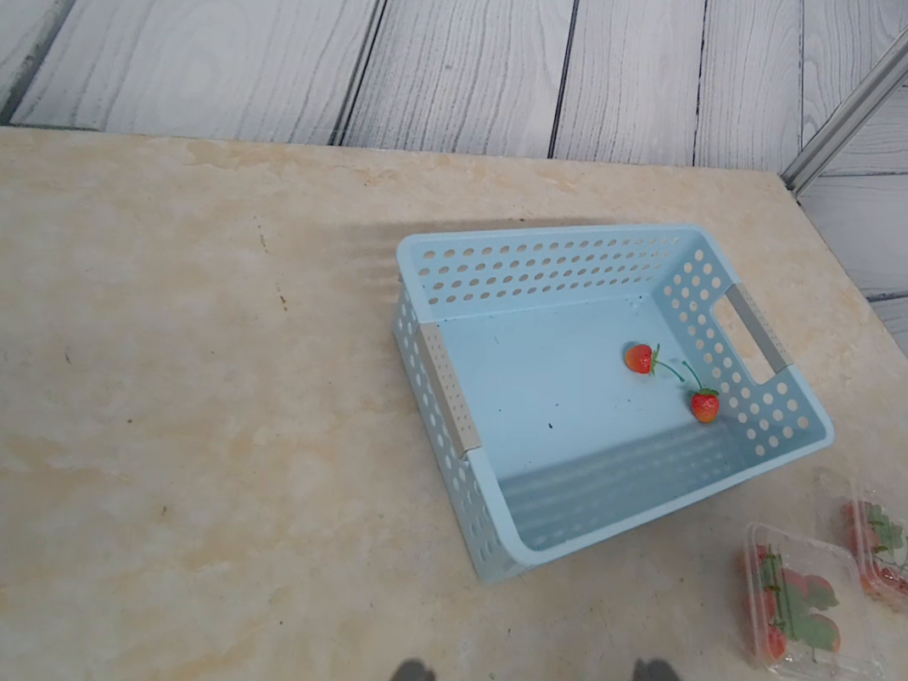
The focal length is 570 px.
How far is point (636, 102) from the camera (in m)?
0.628
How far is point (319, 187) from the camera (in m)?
0.466
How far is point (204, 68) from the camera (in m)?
0.423
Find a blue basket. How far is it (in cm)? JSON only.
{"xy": [575, 451], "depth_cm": 42.6}
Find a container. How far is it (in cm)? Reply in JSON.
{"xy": [801, 582], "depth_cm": 41.6}
